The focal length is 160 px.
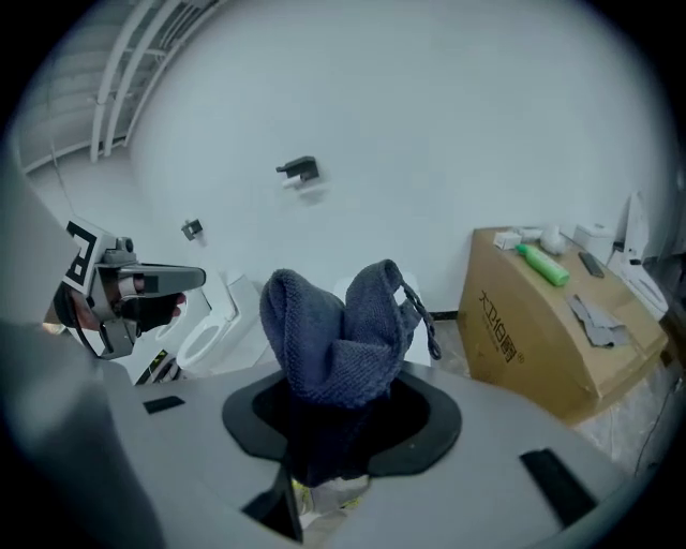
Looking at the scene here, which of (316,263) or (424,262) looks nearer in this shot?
(424,262)

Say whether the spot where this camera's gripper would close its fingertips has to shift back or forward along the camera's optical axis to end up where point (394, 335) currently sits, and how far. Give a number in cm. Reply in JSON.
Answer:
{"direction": "back", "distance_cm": 3.0}

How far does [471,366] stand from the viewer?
0.676 m

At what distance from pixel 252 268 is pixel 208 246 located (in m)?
0.508

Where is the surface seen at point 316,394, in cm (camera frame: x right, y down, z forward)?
(-1.2, 5.2, 6.2)

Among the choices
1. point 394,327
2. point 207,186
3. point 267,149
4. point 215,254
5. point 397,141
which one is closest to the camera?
point 394,327

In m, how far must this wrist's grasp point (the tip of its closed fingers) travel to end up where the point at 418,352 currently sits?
0.445

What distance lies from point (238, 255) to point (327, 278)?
74.3 cm

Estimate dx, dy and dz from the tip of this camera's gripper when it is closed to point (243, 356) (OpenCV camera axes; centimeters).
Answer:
(-72.9, 53.8, 90.2)

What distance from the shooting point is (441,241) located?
0.746 m

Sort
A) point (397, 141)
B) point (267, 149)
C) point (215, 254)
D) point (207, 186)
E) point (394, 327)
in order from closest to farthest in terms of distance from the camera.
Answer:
point (394, 327) < point (397, 141) < point (267, 149) < point (207, 186) < point (215, 254)

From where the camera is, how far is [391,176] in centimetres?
63.6

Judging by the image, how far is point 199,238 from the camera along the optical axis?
113.8 centimetres

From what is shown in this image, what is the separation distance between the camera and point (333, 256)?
946 millimetres

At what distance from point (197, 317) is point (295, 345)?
68.62 inches

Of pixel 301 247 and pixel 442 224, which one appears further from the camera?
pixel 301 247

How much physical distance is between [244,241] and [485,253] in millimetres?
1406

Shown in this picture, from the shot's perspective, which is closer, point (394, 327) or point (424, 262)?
point (394, 327)

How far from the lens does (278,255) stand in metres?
1.042

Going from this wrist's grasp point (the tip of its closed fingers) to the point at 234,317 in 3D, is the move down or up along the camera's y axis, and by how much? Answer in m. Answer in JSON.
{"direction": "down", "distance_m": 0.232}

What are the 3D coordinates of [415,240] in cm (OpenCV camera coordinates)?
(36.3, -18.0, 77.8)

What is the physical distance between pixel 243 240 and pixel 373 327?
1232mm

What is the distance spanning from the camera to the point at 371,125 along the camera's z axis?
529 mm

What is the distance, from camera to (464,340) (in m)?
0.805

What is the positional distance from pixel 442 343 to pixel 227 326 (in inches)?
54.52

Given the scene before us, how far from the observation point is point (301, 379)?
0.211ft

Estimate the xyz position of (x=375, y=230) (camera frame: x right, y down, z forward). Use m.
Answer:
(0.160, -0.234, 0.799)
